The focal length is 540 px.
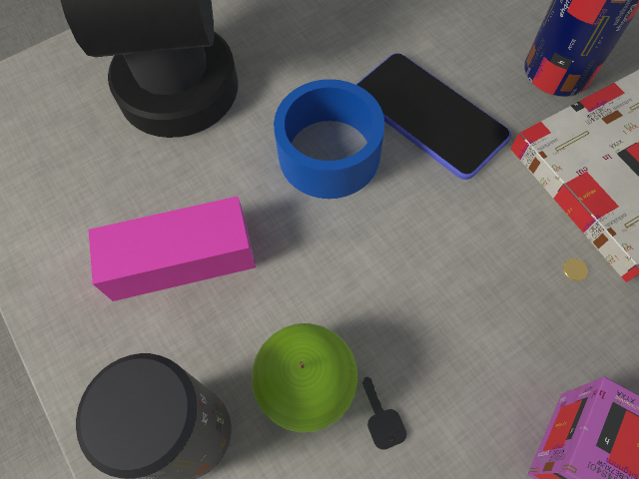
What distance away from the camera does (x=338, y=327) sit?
437mm

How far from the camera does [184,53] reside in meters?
0.46

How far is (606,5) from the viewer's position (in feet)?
1.40

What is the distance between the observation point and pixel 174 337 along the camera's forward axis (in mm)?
437

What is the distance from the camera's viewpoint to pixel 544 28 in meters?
0.49

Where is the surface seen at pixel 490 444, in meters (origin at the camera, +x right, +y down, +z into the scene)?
(0.125, 0.150, 0.399)

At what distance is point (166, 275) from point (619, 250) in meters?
0.36

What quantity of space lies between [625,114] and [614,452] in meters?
0.30

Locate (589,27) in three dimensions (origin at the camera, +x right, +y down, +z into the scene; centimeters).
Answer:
(22.1, -17.4, 44.7)

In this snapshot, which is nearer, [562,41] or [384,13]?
[562,41]

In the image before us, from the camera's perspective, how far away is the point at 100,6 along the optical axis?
1.300 feet

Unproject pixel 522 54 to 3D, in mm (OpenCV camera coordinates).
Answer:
(205, -187, 551)

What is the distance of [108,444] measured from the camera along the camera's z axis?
11.36 inches

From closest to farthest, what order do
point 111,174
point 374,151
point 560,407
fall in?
point 560,407 < point 374,151 < point 111,174

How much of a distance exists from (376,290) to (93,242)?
0.751 ft

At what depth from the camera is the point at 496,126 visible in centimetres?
50.5

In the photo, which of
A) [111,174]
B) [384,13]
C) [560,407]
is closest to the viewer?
[560,407]

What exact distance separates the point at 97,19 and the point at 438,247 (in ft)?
1.05

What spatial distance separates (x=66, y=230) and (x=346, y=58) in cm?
31.5

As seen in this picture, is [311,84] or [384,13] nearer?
[311,84]

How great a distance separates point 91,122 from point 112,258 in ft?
0.58

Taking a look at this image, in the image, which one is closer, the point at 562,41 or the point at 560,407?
the point at 560,407

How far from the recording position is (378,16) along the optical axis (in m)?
0.58
